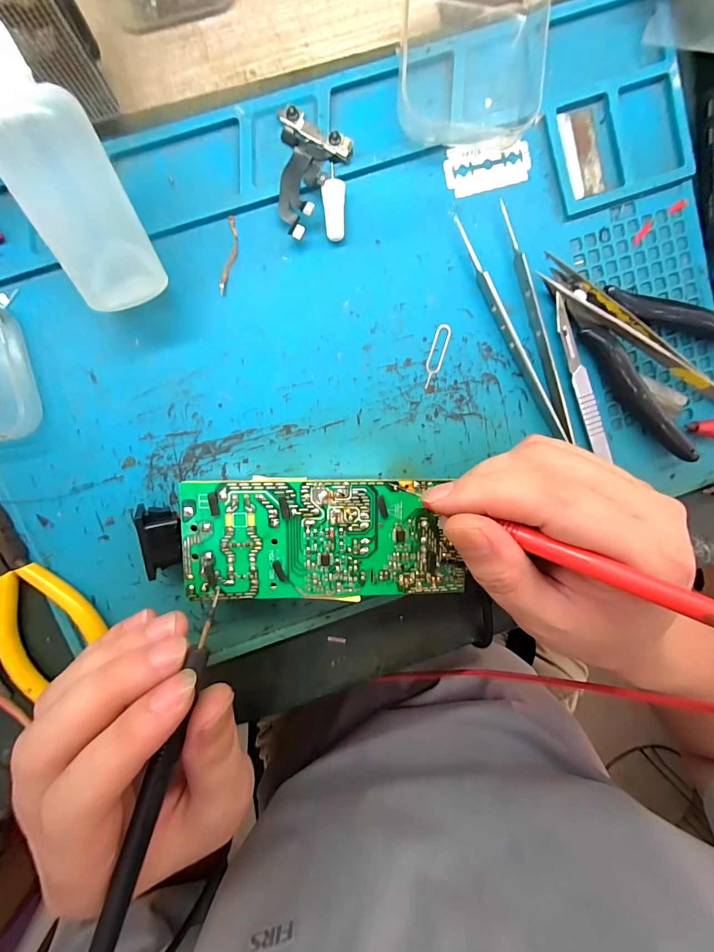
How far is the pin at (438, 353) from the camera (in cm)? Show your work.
Endpoints: (447, 324), (425, 391)
Actual span ≈ 3.7 cm
Apparent span = √((447 − 425)² + (391 − 324)²) = 71 px
Focal length ≈ 380 px
Distance = focal length × actual span / apparent span = 380 × 3.7 / 71 = 19.8 cm
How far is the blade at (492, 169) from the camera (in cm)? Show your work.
Endpoints: (444, 176), (531, 159)
Actual span ≈ 4.3 cm
Apparent span = √((531 − 444)² + (176 − 159)²) = 89 px
Distance = focal length × actual span / apparent span = 380 × 4.3 / 89 = 18.4 cm
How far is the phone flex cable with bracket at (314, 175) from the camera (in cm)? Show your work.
Endpoints: (294, 105), (294, 239)
Actual span ≈ 6.2 cm
Apparent span = 239 − 105 = 134 px
Distance = focal length × actual span / apparent span = 380 × 6.2 / 134 = 17.6 cm
